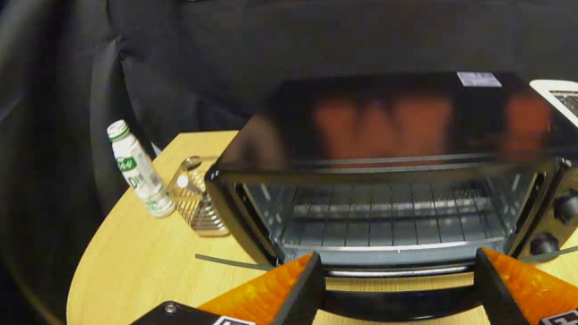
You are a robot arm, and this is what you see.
the black toaster oven located at (x=403, y=128) distance from viewpoint = 205 mm
sensor-to-spot at (x=205, y=93) distance = 818 mm
farthest of the spot at (x=421, y=76) and the spot at (x=190, y=280) = The spot at (x=190, y=280)
the spot at (x=492, y=187) depth = 268 mm
depth of the spot at (x=154, y=198) = 448 mm
camera-to-spot at (x=449, y=222) distance = 287 mm
the spot at (x=373, y=63) distance from viewpoint = 591 mm
Euclidean the black toaster oven located at (x=403, y=128)–the spot at (x=492, y=187) = 164 mm
